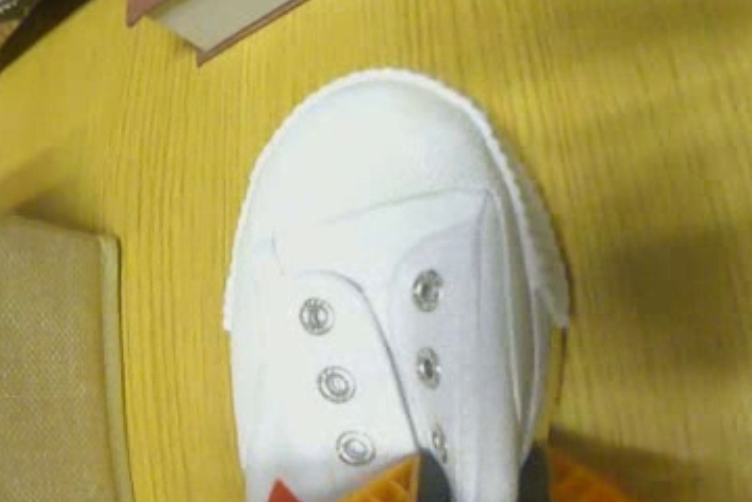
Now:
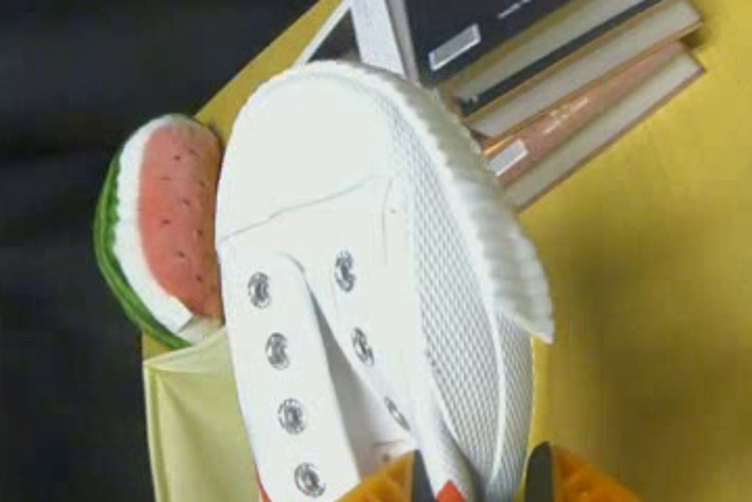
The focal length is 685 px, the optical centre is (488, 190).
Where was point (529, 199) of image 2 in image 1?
[217, 48]
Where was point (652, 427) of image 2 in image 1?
hidden
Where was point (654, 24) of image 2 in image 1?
out of view
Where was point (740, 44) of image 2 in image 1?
out of view
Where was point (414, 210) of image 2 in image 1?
moved
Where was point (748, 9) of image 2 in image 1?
out of view
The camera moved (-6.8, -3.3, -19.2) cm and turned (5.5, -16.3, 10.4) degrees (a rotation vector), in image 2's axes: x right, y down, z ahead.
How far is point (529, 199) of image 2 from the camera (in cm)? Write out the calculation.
Match in image 1: (217, 48)
Lens distortion: too large to triangulate
Estimated depth ≈ 46.9 cm
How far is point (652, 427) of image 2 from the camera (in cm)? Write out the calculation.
Match in image 1: hidden, so can't triangulate
Estimated depth ≈ 37.4 cm
